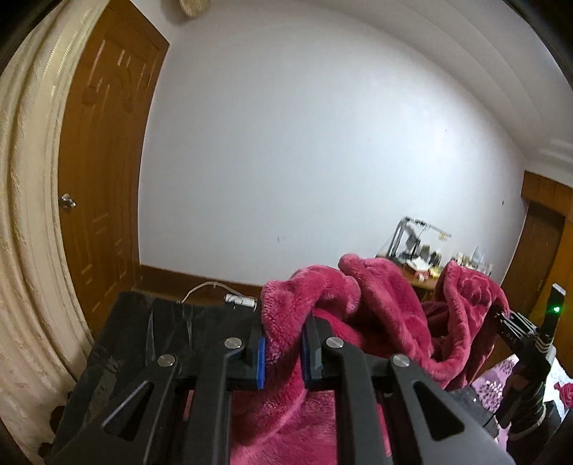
**How far is the fluffy magenta fleece garment at pixel [376, 315] from me, looking through this camera?
a: 12.6 cm
b: 27.5 cm**
a

**Along the viewing direction, how far away is the point at [171, 353]?
a: 46.0 cm
b: 98.6 cm**
a

**So is the black-covered table at pixel [150, 329] further from the camera than 90 cm, would you say?
a: No
b: Yes**
a

**Measure the black-covered table at pixel [150, 329] to the fluffy magenta fleece garment at pixel [376, 315], straight line.
a: 138.1 cm
b: 39.8 cm
c: 60.2 cm
d: 91.2 cm**
c

**Distance of the wooden door at pixel [104, 186] from the lens?
a: 169.6 cm
b: 103.5 cm**
b

**I want to know how far the point at [105, 275] is from the camera.
a: 200.3 cm
b: 118.2 cm**
b

**I wonder if the point at [249, 146] is further away from the camera than the point at [456, 229].
a: Yes
b: No**
b

